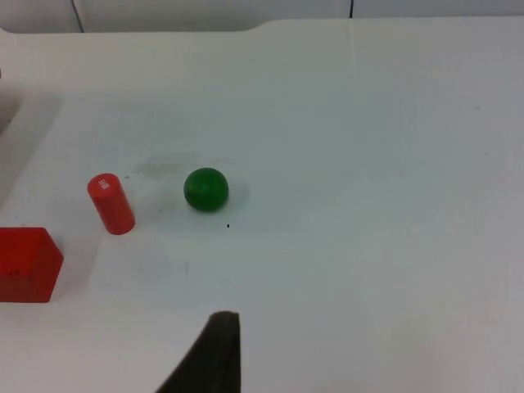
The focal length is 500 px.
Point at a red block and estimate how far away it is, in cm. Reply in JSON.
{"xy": [31, 258], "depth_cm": 41.2}
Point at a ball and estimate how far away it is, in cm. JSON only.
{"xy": [206, 188], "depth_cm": 47.4}
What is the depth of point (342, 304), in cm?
42.8
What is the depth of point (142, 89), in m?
0.630
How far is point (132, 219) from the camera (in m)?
0.486
